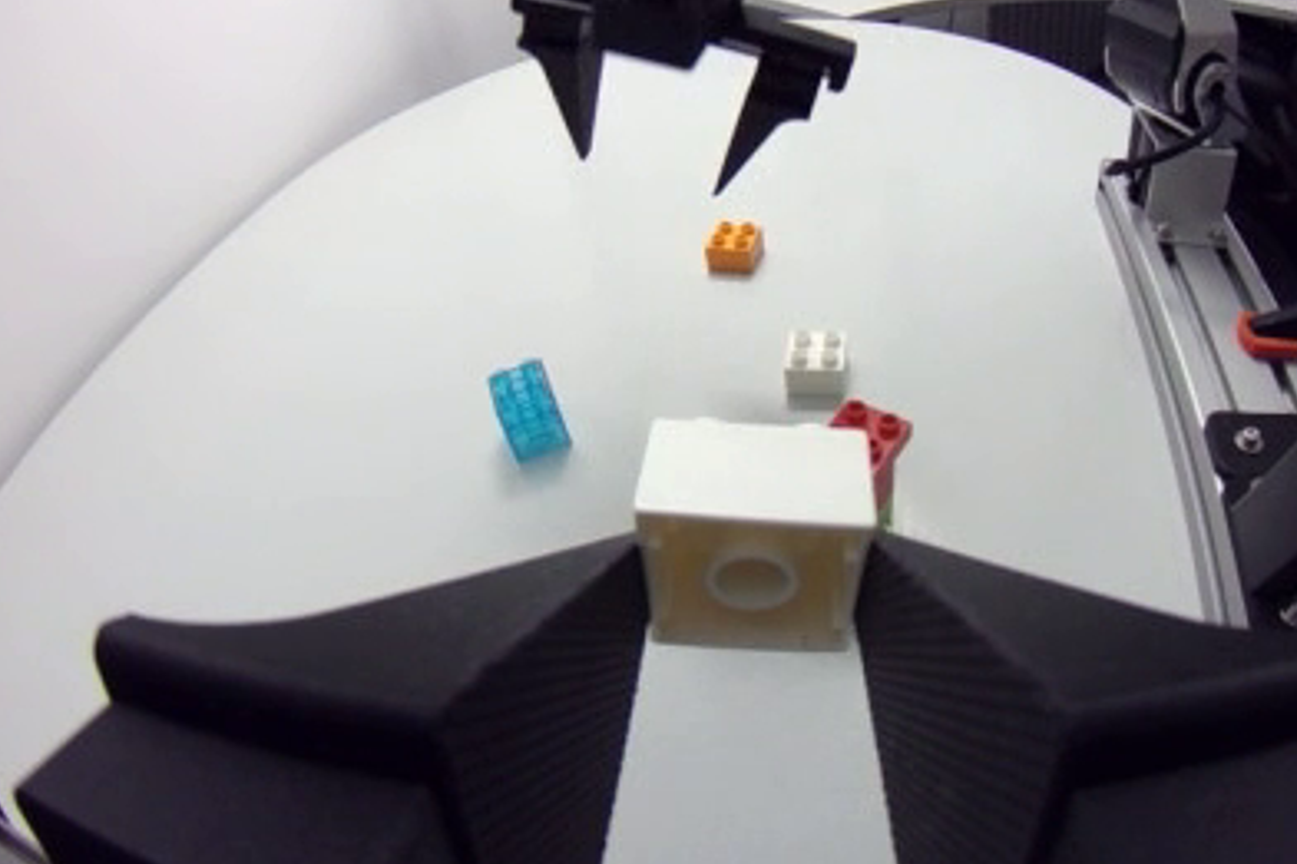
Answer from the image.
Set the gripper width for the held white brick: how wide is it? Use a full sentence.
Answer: The width of the held white brick is 3.0 centimetres.
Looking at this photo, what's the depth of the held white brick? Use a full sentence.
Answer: The depth of the held white brick is 9.4 centimetres.
